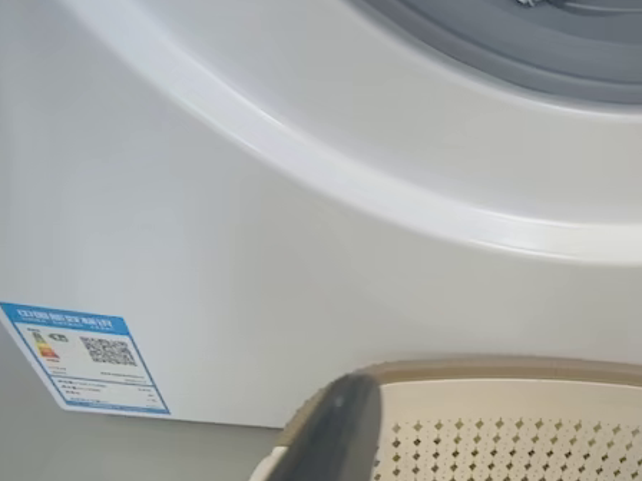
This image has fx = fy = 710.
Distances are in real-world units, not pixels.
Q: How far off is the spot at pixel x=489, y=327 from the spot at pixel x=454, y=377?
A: 3.7cm
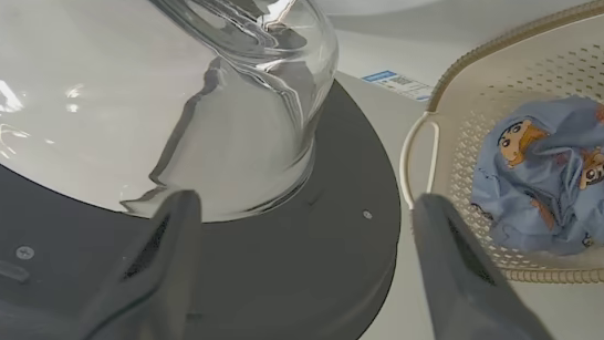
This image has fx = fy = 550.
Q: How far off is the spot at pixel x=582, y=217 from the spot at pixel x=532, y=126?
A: 8.8cm
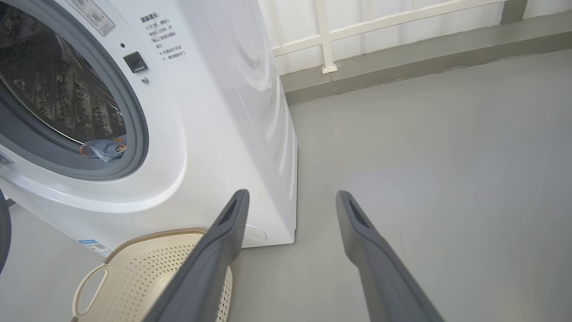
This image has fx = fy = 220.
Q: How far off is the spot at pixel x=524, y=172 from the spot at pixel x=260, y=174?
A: 58.3cm
